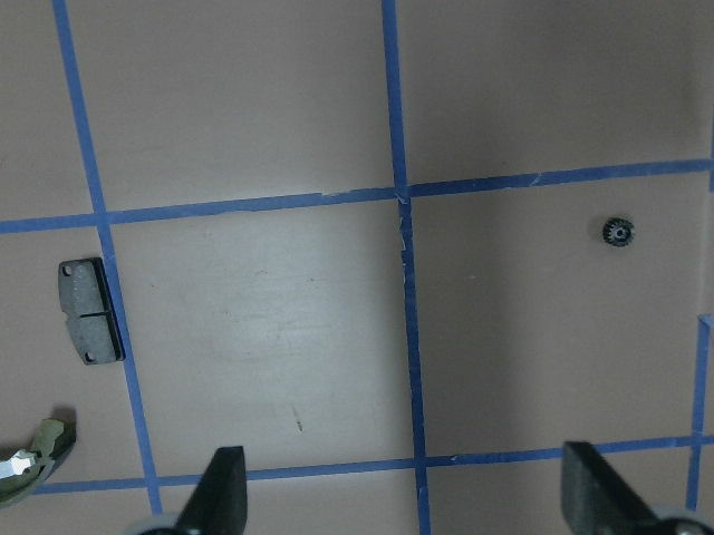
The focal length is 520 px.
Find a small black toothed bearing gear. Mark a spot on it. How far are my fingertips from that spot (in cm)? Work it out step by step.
Where the fingertips would meet: at (399, 454), depth ≈ 16.0 cm
Small black toothed bearing gear: at (618, 231), depth ≈ 40.7 cm
Ahead = object depth − fingertip depth = 40.7 − 16.0 = 24.7 cm
Right of the fingertips ≈ 19.0 cm
Down from the fingertips ≈ -8.6 cm
Distance = √(ahead² + right² + down²) = √(24.7² + 19.0² + (-8.6)²) = 32.3 cm
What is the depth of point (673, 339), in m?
0.430
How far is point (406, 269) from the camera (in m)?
0.418
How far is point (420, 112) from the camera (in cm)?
39.0
